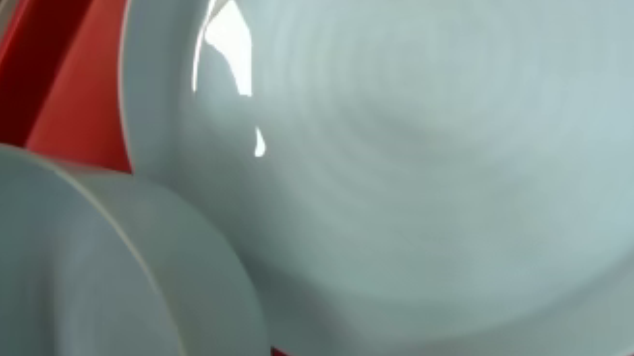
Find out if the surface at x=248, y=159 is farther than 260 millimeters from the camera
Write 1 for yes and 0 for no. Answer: 0
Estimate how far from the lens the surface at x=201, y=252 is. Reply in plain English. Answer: Looks like 145 millimeters.
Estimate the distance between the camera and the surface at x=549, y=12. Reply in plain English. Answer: Approximately 180 millimeters.
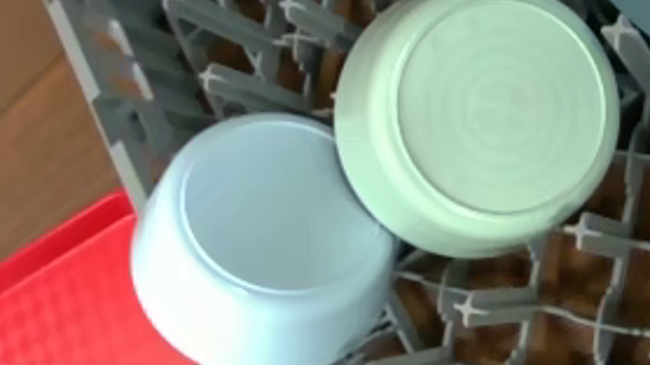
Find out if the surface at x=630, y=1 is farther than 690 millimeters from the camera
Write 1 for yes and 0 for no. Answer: 0
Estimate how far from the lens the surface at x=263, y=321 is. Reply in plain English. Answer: Looks like 304 millimeters.
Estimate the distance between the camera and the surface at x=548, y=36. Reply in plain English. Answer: Approximately 276 millimeters.
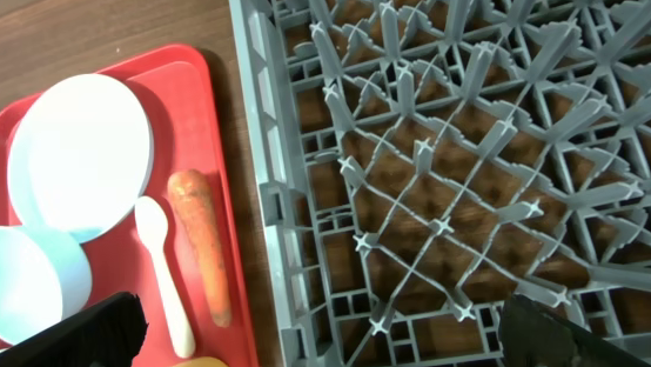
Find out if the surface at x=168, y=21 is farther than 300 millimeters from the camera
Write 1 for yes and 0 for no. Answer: 1
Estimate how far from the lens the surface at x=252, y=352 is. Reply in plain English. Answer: Looks like 332 millimeters.
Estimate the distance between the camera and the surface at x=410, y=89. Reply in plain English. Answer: Approximately 274 millimeters.
